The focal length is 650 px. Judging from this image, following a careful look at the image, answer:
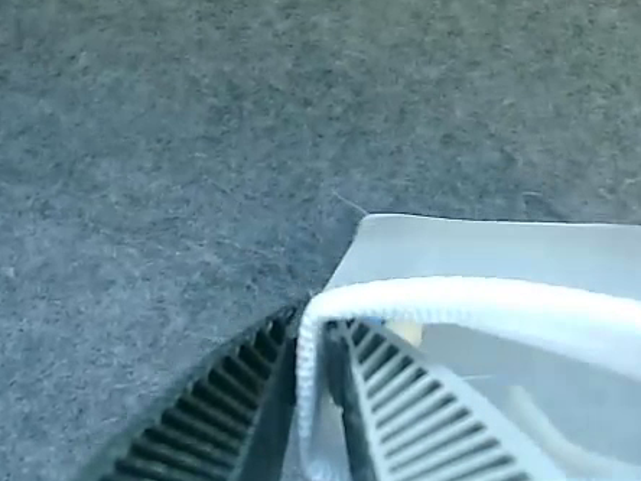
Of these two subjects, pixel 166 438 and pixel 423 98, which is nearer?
pixel 166 438

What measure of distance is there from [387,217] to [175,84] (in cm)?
10.7

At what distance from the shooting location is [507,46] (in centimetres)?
28.5

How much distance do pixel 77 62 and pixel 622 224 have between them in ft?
0.792

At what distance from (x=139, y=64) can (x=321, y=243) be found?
0.110m

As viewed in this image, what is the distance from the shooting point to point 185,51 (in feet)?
0.923

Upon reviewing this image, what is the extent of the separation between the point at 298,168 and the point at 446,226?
0.067 m

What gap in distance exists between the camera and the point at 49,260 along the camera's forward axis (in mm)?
268

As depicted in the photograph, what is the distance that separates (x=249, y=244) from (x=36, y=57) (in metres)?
0.121

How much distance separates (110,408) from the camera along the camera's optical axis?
0.855 ft

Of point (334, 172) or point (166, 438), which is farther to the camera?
point (334, 172)

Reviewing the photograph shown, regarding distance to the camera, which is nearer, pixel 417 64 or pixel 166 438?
pixel 166 438

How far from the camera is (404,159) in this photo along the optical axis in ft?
0.908

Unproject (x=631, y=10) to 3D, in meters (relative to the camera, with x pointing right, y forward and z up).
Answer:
(0.139, 0.288, 0.102)

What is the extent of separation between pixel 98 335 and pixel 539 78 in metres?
0.215

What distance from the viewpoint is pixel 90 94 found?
0.911 feet

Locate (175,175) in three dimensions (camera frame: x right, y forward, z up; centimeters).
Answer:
(-6.1, 27.4, 2.7)

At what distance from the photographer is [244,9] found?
0.933ft

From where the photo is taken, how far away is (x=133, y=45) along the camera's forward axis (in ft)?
0.922

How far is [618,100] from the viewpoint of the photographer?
28.2 centimetres

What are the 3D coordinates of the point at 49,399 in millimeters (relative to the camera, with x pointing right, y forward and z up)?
(-106, 261, -62)
